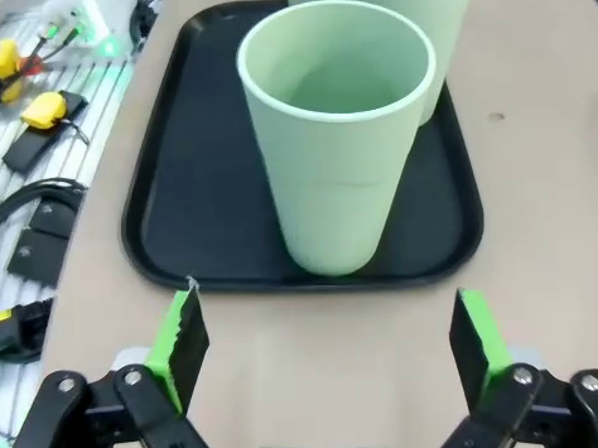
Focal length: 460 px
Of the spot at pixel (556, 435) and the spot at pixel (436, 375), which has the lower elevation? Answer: the spot at pixel (436, 375)
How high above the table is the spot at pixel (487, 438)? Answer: 0.194 meters
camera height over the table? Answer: 0.282 meters
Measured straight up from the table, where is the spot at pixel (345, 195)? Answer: 0.107 meters
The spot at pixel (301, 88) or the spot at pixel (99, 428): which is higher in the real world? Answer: the spot at pixel (99, 428)
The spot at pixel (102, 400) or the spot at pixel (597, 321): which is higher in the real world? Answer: the spot at pixel (102, 400)
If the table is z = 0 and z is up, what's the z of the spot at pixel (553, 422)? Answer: 0.180 meters
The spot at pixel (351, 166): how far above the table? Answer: 0.130 meters
